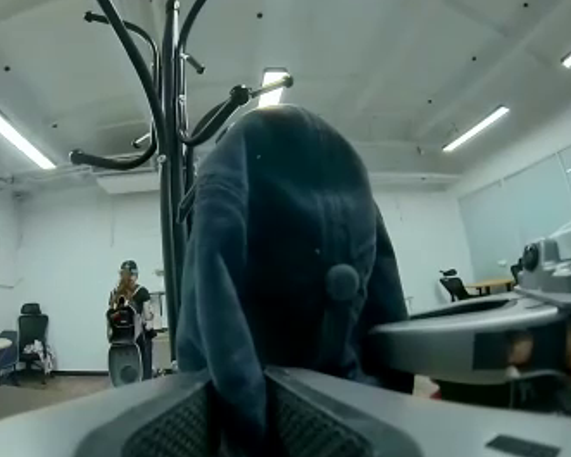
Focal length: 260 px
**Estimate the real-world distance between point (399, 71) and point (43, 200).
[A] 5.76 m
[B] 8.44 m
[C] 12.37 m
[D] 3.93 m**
A

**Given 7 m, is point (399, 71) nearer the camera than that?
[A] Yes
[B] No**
A

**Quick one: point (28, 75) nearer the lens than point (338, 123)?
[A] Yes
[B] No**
A

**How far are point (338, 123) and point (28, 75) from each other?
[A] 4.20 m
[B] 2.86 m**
A

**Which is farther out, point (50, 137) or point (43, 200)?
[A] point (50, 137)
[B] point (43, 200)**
B

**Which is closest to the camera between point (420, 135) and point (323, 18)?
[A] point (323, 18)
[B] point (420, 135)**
A

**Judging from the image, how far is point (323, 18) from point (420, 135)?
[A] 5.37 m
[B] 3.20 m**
B

